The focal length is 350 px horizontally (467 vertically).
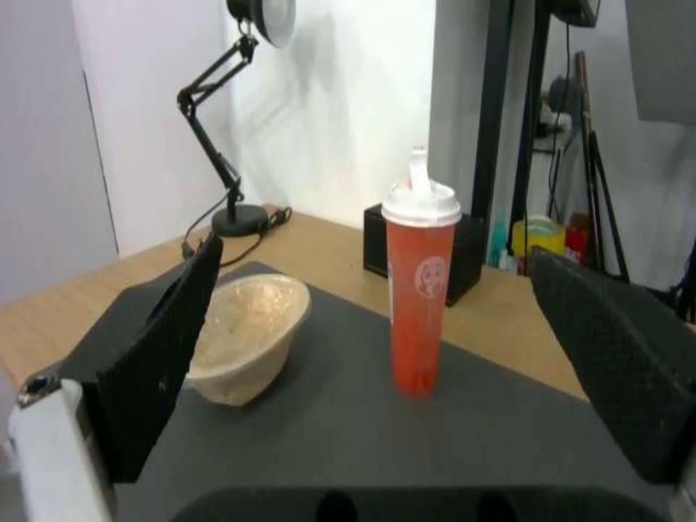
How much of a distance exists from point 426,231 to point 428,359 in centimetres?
12.4

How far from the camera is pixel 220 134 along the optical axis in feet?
3.729

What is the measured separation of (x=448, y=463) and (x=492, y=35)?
2.197ft

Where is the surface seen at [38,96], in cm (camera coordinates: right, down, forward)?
(-83.4, -33.3, 94.1)

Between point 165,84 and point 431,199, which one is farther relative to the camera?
point 165,84

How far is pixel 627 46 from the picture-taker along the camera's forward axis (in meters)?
2.061

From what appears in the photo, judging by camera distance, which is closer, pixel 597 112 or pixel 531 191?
pixel 531 191

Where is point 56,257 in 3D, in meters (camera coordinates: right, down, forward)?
(-0.864, -0.009, 1.035)

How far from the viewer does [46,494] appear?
5.3 centimetres

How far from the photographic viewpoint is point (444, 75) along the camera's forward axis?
751mm

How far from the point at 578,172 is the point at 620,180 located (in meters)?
0.238

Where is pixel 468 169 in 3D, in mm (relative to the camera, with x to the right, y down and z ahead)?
(316, -181, 927)

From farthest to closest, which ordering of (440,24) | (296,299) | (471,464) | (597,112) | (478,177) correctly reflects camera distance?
(597,112), (478,177), (440,24), (296,299), (471,464)

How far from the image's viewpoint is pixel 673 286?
2.181 meters

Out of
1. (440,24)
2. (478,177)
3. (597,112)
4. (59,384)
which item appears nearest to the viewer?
(59,384)

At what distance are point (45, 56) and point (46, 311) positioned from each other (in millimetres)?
653

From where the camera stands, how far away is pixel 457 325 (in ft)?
1.839

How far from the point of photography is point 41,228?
99.5 cm

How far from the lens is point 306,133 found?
960 millimetres

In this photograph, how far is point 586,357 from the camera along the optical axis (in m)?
0.092

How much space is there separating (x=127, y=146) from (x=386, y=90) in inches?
32.75

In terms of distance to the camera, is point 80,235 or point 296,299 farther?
point 80,235

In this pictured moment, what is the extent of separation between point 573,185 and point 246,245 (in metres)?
2.338
